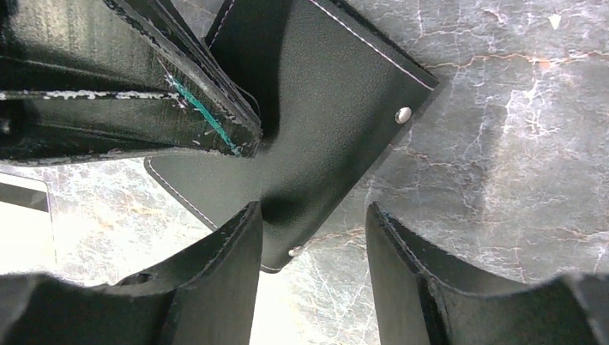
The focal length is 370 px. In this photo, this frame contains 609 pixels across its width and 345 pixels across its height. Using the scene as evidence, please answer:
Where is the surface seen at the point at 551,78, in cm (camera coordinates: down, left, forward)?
(-3.2, -8.4, 12.2)

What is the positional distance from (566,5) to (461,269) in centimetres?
9.7

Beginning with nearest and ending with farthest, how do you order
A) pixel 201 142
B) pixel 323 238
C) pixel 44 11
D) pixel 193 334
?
1. pixel 193 334
2. pixel 44 11
3. pixel 201 142
4. pixel 323 238

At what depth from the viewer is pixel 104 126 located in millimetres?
117

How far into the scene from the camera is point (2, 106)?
0.10 m

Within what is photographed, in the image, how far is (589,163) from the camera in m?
0.12

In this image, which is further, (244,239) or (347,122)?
(347,122)

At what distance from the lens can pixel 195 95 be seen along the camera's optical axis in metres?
0.12

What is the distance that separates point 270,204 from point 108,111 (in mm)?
67

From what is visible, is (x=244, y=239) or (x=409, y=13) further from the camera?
(x=409, y=13)

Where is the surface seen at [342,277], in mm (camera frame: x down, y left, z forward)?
(47, -17, 166)

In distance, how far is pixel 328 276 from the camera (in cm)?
16.8

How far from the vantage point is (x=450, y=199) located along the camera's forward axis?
14.2 cm

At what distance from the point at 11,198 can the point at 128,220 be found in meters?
0.09

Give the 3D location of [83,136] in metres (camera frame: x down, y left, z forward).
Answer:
(-0.011, 0.068, 0.116)

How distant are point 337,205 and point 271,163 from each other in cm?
3.1

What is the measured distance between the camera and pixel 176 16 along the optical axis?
11.0 cm

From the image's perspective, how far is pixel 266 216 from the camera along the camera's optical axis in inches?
6.02

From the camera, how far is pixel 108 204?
7.99 inches

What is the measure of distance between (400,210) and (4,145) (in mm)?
132

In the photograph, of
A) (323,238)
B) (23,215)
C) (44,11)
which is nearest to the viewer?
(44,11)

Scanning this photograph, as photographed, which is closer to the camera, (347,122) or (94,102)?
(94,102)

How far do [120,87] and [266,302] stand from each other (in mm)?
121
